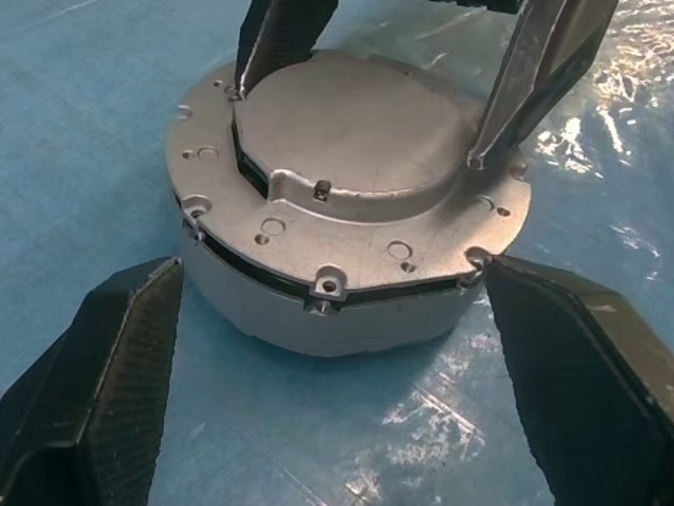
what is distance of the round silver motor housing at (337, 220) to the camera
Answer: 13.1 cm
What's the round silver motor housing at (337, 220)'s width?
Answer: 8.5 cm
